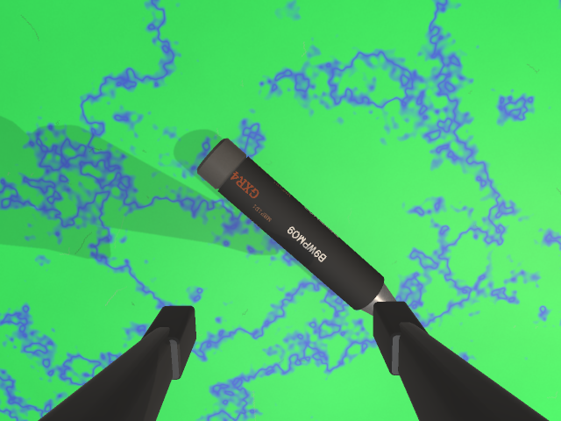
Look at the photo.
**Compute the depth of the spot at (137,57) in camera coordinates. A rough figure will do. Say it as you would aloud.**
sixteen centimetres

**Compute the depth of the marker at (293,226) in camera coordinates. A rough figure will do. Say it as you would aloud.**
fifteen centimetres

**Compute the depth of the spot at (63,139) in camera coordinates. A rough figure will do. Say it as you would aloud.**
sixteen centimetres

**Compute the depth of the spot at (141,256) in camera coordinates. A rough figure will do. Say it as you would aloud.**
seventeen centimetres

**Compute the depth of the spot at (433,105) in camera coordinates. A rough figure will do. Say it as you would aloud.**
sixteen centimetres

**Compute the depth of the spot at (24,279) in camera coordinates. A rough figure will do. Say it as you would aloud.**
seventeen centimetres

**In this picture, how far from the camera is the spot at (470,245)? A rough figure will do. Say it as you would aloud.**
seventeen centimetres

